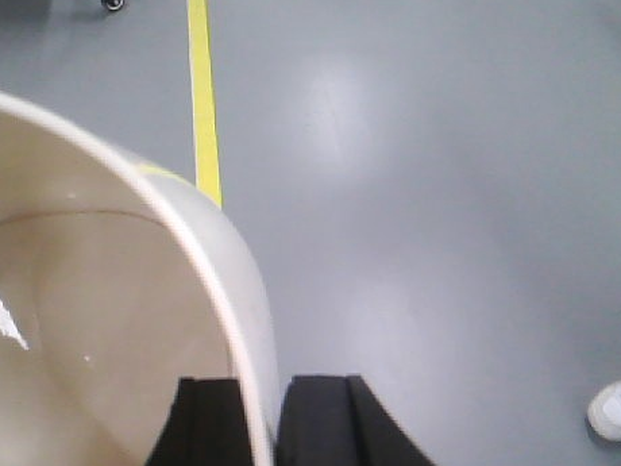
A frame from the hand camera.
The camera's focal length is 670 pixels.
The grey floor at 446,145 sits 1.58 m from the camera.
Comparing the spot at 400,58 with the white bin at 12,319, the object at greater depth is the spot at 400,58.
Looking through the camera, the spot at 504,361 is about 1.23 m away.
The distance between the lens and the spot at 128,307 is 0.19 m.
